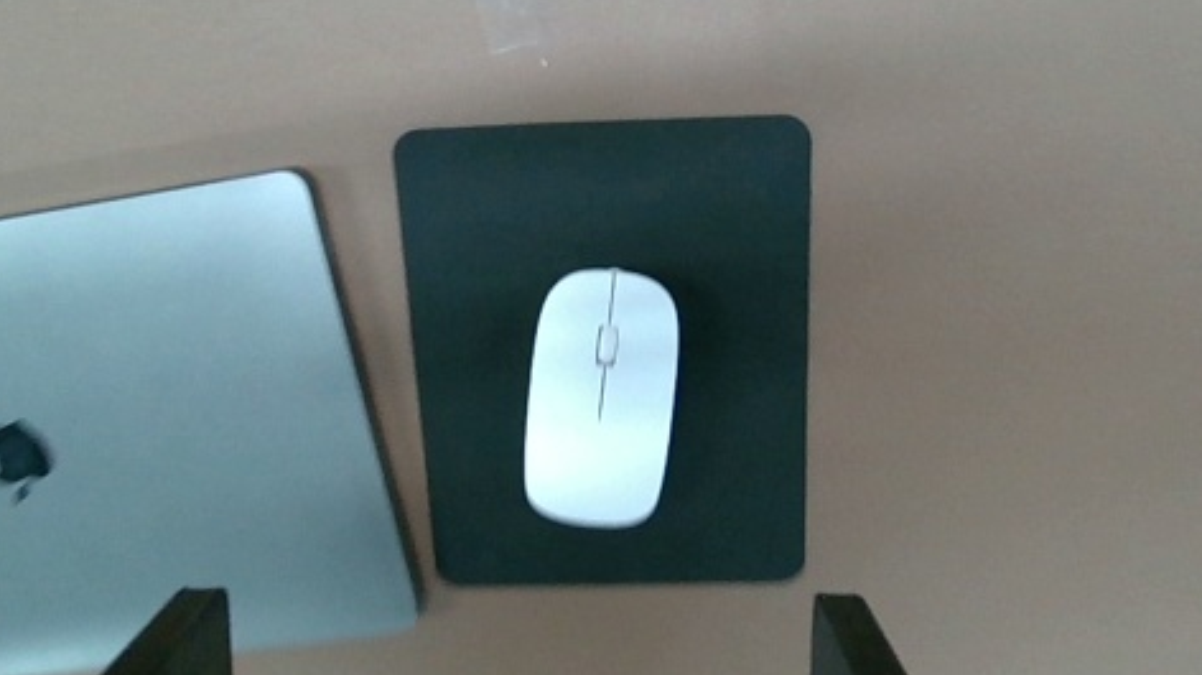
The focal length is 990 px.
<question>What's the distance from my viewpoint to the white mouse @ (609, 322)?</question>
<answer>around 39.1 centimeters</answer>
<question>how big is the white mouse @ (609, 322) lengthwise</question>
<answer>around 11.1 centimeters</answer>
<question>I want to know how far the silver laptop @ (44, 421) is from the camera.</question>
<answer>around 41.2 centimeters</answer>
<question>Tell me the width of the white mouse @ (609, 322) in the real world.</question>
<answer>around 5.7 centimeters</answer>
<question>What's the distance between the white mouse @ (609, 322) and the silver laptop @ (44, 421)?</question>
<answer>around 24.2 centimeters</answer>
